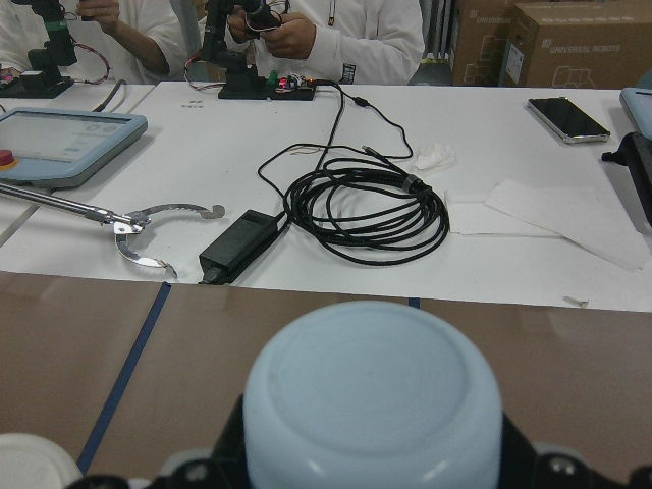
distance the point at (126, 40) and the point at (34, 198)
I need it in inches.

29.4 in

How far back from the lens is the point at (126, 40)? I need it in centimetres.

123.6 cm

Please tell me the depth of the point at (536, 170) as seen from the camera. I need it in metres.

0.742 m

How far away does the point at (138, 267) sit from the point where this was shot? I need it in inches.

23.6 in

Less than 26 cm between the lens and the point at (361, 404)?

Yes

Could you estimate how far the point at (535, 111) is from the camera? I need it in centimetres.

88.9 cm

